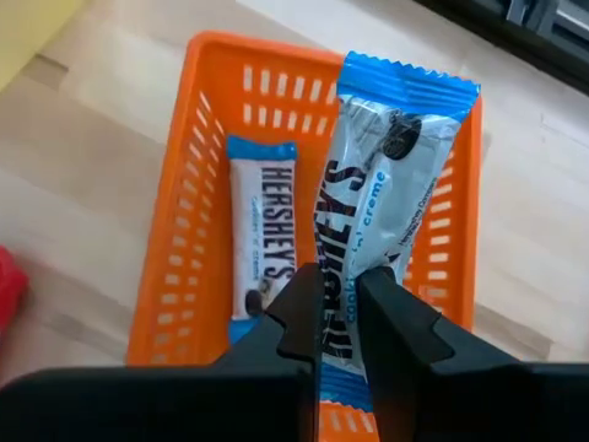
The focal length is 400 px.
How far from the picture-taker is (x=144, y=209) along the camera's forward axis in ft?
0.623

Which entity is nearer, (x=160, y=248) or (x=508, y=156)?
(x=160, y=248)

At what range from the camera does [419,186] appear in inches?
3.73

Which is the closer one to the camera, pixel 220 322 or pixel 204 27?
pixel 220 322

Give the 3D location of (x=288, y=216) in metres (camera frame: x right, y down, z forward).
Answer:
(-0.002, -0.002, 0.184)

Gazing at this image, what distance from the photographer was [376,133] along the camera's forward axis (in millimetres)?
92

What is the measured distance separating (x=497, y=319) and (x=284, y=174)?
130 millimetres

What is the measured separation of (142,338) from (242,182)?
0.262 ft

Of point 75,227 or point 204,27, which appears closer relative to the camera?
point 75,227

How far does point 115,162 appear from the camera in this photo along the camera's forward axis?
192 millimetres

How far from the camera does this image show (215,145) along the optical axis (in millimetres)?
174

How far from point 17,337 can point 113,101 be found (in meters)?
0.114

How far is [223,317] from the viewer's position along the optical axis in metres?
0.184

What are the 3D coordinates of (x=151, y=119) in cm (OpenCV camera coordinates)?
(-6.9, -4.9, 19.7)

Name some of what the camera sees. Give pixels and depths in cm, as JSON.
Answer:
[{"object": "blue wrapper", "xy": [259, 221], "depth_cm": 18.0}, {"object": "glossy light blue-and-white wrapped bar", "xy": [382, 184], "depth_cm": 9.5}, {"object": "orange slotted plastic basket", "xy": [205, 247], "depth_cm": 17.4}]

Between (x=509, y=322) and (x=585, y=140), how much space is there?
0.114 m

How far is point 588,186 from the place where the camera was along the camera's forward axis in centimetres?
21.3

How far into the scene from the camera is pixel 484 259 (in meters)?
0.202
